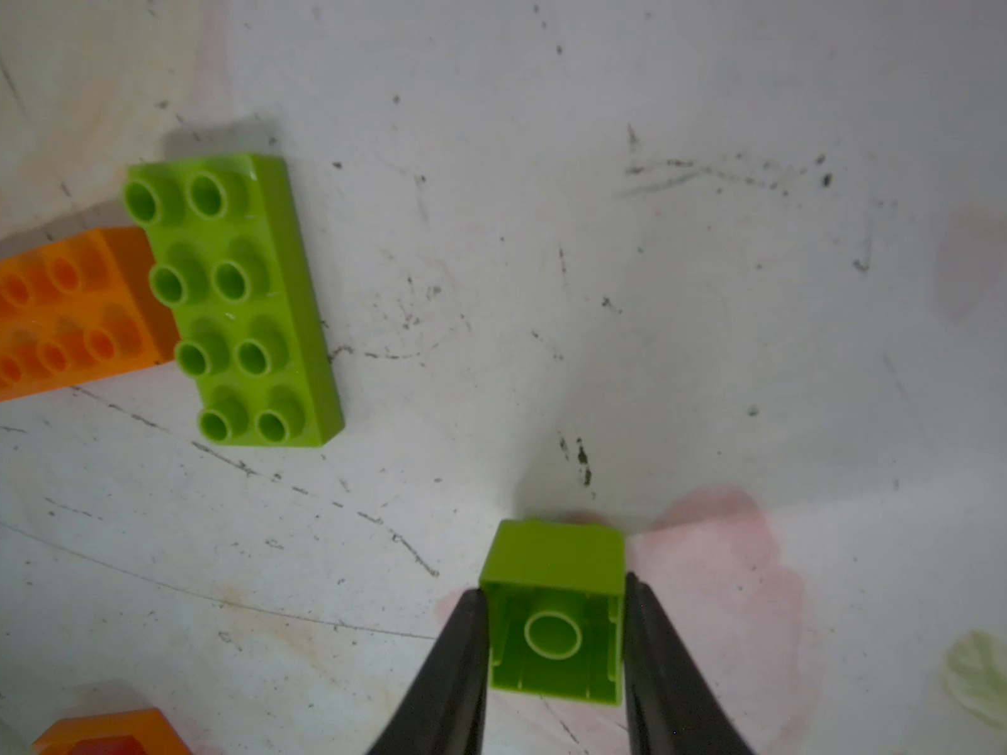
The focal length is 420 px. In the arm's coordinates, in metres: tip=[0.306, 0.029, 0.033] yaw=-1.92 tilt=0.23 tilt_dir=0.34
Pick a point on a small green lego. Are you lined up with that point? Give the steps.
Small green lego: at (554, 614)
Spot straight below the gripper: (552, 610)
Error right in the image ≈ 0.000 m
Error up in the image ≈ 0.000 m
Image right, in the arm's axes = (cos(yaw), sin(yaw)) = (cos(-1.92), sin(-1.92)) = (-0.342, -0.940)
Image up, in the arm's axes = (-sin(yaw), cos(yaw)) = (0.940, -0.342)
Move = error right · image right + error up · image up = 0.000 · (-0.342, -0.940) + 0.000 · (0.940, -0.342) = (0.000, 0.000) m
Goal = tip + move = (0.306, 0.029) + (0.000, 0.000) = (0.306, 0.029) m
Distance to move = √(0.000² + 0.000²) = 0.000 m
Lined up (within 0.02 m)? 0.000 < 0.02, so yes
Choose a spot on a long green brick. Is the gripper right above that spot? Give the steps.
Long green brick: at (239, 301)
Spot straight below the gripper: (552, 610)
Error right in the image ≈ -0.069 m
Error up in the image ≈ 0.062 m
Image right, in the arm's axes = (cos(yaw), sin(yaw)) = (cos(-1.92), sin(-1.92)) = (-0.342, -0.940)
Image up, in the arm's axes = (-sin(yaw), cos(yaw)) = (0.940, -0.342)
Move = error right · image right + error up · image up = -0.069 · (-0.342, -0.940) + 0.062 · (0.940, -0.342) = (0.082, 0.044) m
Goal = tip + move = (0.306, 0.029) + (0.082, 0.044) = (0.388, 0.073) m
Distance to move = √(0.082² + 0.044²) = 0.093 m
Lined up (within 0.02 m)? 0.093 ≥ 0.02, so no
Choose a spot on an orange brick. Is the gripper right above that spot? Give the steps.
Orange brick: at (48, 313)
Spot straight below the gripper: (552, 610)
Error right in the image ≈ -0.128 m
Error up in the image ≈ 0.057 m
Image right, in the arm's axes = (cos(yaw), sin(yaw)) = (cos(-1.92), sin(-1.92)) = (-0.342, -0.940)
Image up, in the arm's axes = (-sin(yaw), cos(yaw)) = (0.940, -0.342)
Move = error right · image right + error up · image up = -0.128 · (-0.342, -0.940) + 0.057 · (0.940, -0.342) = (0.097, 0.101) m
Goal = tip + move = (0.306, 0.029) + (0.097, 0.101) = (0.403, 0.130) m
Distance to move = √(0.097² + 0.101²) = 0.140 m
Lined up (within 0.02 m)? 0.140 ≥ 0.02, so no
